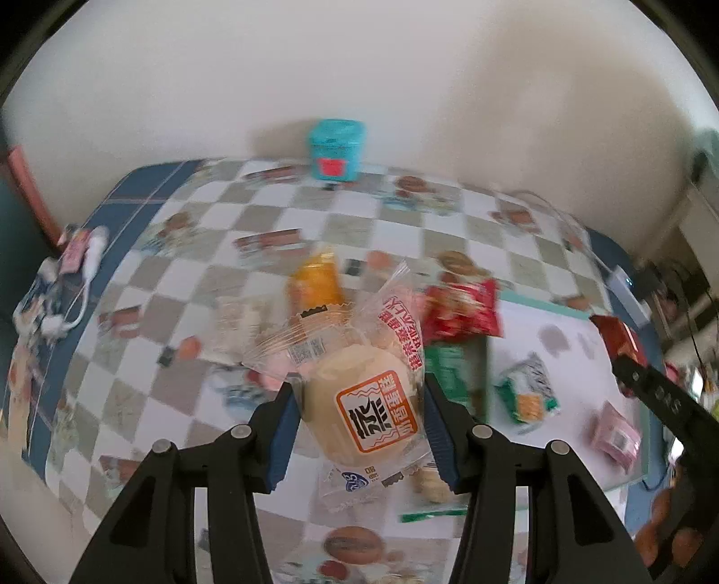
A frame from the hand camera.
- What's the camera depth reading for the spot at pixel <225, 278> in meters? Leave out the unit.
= 0.31
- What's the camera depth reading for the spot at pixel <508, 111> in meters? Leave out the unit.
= 0.31
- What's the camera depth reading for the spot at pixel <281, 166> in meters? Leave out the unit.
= 0.43
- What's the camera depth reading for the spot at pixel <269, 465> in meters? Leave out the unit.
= 0.07
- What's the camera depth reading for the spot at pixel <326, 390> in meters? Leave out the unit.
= 0.10
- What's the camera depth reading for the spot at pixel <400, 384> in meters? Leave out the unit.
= 0.10
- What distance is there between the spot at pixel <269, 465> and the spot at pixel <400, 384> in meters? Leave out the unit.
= 0.06
